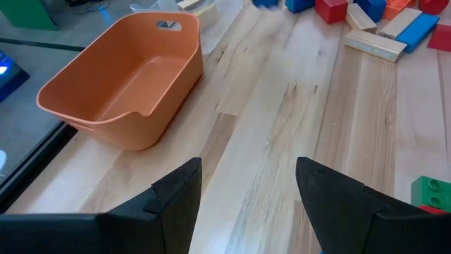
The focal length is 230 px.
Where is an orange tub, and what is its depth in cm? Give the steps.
Position in the image: (116, 92)
Opposite edges: (91, 44), (181, 104)
Size in pixels = √((181 - 91)² + (104 - 44)²) = 108 px
Actual size ≈ 15.5 cm
Depth = focal length × actual size / size in pixels = 230 × 15.5 / 108 = 33.0 cm
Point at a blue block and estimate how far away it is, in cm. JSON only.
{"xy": [420, 27], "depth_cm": 31.8}
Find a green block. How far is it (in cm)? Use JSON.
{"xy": [431, 190], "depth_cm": 19.2}
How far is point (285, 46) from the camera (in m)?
0.368
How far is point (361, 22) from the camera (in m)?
0.351
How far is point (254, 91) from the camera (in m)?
0.322
